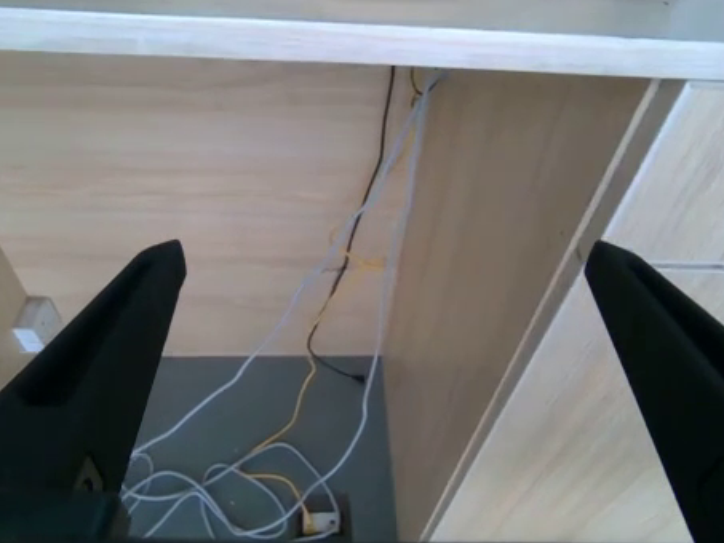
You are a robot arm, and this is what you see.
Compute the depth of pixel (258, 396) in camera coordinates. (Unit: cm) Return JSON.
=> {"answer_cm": 114.8}
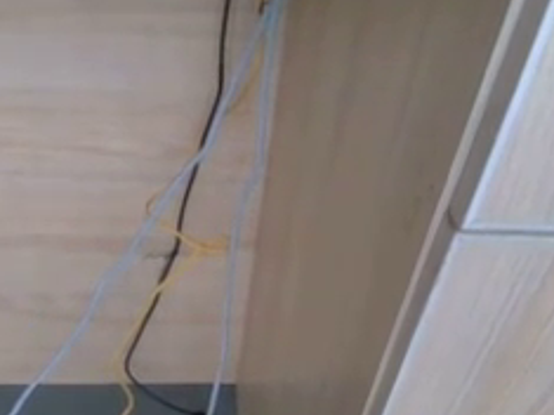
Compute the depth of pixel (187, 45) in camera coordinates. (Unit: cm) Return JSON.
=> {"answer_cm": 82.7}
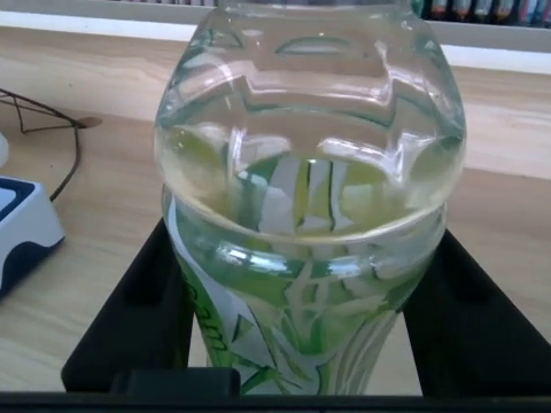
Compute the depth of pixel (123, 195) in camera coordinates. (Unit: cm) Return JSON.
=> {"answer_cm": 44.7}
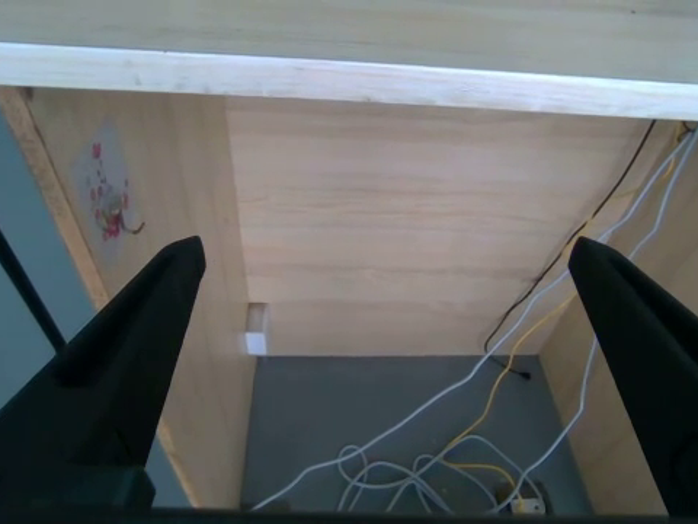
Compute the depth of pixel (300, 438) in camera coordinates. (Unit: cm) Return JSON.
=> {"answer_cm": 106.1}
